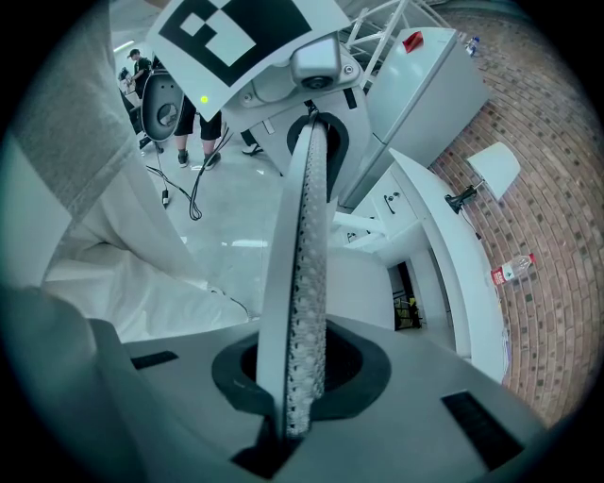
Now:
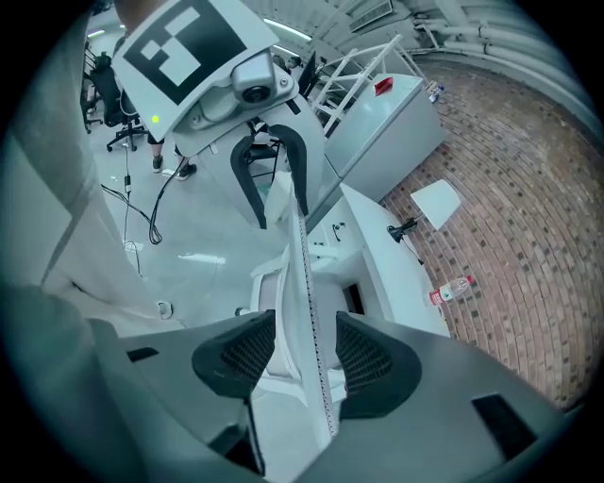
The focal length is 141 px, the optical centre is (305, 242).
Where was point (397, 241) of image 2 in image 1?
[456, 211]
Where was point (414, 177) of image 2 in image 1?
[462, 140]
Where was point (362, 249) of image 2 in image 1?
[423, 221]
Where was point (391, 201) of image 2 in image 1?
[439, 168]
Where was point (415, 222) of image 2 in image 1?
[474, 190]
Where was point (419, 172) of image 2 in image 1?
[467, 134]
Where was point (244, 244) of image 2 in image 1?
hidden
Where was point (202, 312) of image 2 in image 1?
[252, 295]
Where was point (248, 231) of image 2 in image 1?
hidden
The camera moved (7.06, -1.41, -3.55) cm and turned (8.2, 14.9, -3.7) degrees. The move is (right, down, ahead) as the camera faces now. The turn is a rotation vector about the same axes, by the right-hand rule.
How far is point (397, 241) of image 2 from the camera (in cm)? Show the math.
Same point in image 1: (456, 211)
Lens distortion: too large to triangulate
Depth by eye ≈ 66.9 cm
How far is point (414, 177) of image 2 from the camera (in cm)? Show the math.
Same point in image 1: (462, 140)
Lens distortion: too large to triangulate
Depth by eye ≈ 96.7 cm
